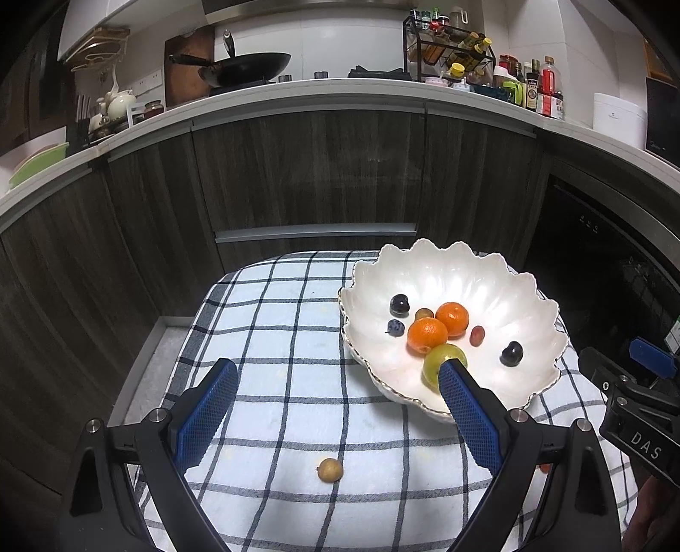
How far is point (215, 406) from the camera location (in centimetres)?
8.0

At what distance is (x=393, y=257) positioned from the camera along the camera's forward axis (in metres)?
0.379

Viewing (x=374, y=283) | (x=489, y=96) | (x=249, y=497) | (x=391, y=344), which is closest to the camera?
(x=249, y=497)

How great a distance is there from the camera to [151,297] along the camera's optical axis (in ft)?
2.802

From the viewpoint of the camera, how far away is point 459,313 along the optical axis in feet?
0.984

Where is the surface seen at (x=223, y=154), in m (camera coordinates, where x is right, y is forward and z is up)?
(-0.300, 0.582, 0.317)

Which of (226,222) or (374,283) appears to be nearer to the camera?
(374,283)

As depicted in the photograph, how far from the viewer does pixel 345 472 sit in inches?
7.49

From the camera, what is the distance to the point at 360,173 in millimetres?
631

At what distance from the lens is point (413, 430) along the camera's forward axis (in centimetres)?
22.4

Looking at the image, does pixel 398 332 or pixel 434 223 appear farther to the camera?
pixel 434 223

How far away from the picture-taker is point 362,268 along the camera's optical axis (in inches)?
13.66

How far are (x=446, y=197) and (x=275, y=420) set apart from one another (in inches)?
26.19

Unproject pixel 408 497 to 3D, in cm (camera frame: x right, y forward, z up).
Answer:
(6.2, 16.5, -19.3)

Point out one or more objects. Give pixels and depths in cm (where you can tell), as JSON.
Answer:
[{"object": "white counter", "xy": [323, 89], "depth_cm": 48.1}, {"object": "green fruit", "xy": [441, 359]}, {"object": "tan longan", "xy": [330, 469], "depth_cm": 18.0}, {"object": "white scalloped bowl", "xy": [504, 271], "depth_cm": 34.1}, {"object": "wok", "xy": [247, 68]}, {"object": "red grape", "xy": [476, 335], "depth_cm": 29.4}]

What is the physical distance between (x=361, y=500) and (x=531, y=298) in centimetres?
32.6

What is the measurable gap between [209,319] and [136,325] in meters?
0.697

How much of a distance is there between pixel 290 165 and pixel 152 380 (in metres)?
0.888
